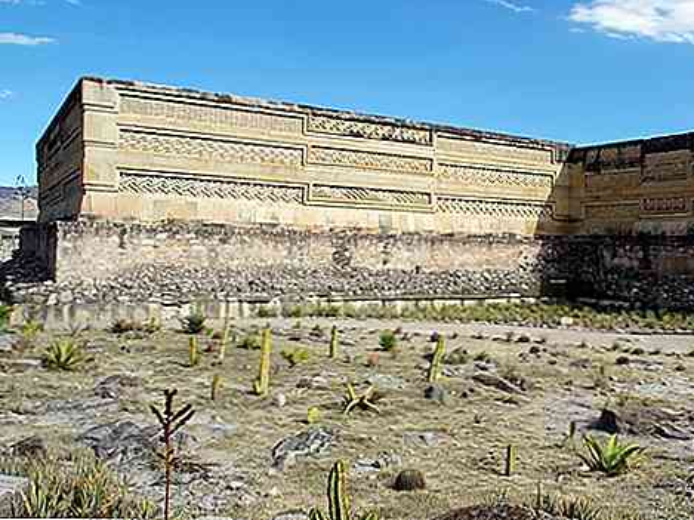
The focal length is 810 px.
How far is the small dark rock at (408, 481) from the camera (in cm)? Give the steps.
Edge pixels: (392, 482), (426, 482)
Actual size ≈ 22.0 cm
Size in the image = 426 - 392 = 34 px
Depth = focal length × actual size / size in the image = 810 × 22.0 / 34 = 524.1 cm
